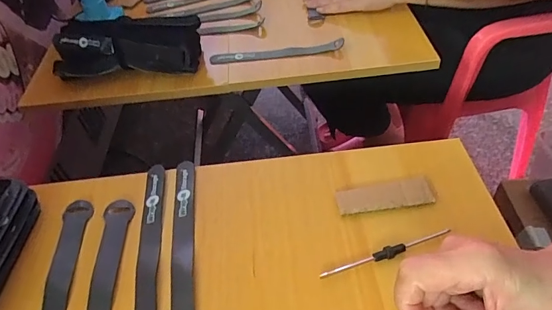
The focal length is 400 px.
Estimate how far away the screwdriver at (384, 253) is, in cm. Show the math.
Edges: (319, 277), (450, 230)
Physical span across the line of sight ≈ 11.2 cm
Span in pixels = sqrt((450 - 319)^2 + (277 - 230)^2) = 139 px
Distance = focal length * physical span / span in pixels = 400 * 11.2 / 139 = 32.2 cm
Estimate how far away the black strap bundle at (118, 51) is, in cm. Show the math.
Edges: (54, 47), (200, 41)
Physical span across the line of sight ≈ 20.5 cm
Span in pixels = sqrt((200 - 54)^2 + (47 - 41)^2) = 146 px
Distance = focal length * physical span / span in pixels = 400 * 20.5 / 146 = 56.2 cm
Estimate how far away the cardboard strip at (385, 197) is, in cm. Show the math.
Edges: (337, 204), (432, 188)
Physical span across the line of sight ≈ 8.7 cm
Span in pixels = sqrt((432 - 337)^2 + (204 - 188)^2) = 96 px
Distance = focal length * physical span / span in pixels = 400 * 8.7 / 96 = 36.2 cm
